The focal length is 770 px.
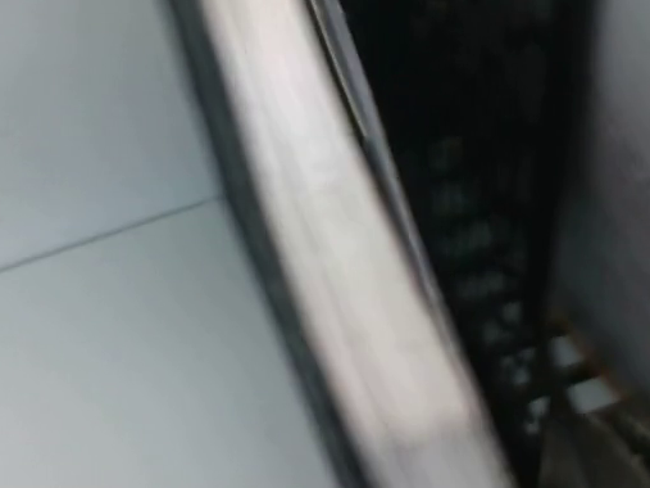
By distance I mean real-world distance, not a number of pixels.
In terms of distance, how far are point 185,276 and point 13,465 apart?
0.420 ft

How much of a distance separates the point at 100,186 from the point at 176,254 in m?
0.058

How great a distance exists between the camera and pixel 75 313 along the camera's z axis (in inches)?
16.18

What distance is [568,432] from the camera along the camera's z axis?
10.3 centimetres

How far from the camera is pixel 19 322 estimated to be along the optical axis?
1.335 ft

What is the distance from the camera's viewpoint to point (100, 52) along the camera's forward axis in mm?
474

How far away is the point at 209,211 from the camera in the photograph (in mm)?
442

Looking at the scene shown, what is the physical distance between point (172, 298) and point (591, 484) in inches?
13.72

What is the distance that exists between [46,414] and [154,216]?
121 millimetres

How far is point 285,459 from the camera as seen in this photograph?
0.386 m

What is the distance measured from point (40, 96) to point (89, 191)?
7.4 cm

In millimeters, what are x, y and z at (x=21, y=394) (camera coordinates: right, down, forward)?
(-155, 77, 392)

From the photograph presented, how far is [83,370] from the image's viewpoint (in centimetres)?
39.9

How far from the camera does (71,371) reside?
39.8 centimetres

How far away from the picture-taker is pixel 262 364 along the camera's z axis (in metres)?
0.405

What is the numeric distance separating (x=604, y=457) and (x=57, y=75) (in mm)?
438

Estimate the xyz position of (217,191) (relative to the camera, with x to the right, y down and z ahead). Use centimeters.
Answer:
(-6.2, -3.0, 44.4)

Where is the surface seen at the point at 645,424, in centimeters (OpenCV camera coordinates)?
(4.3, 2.4, 10.6)
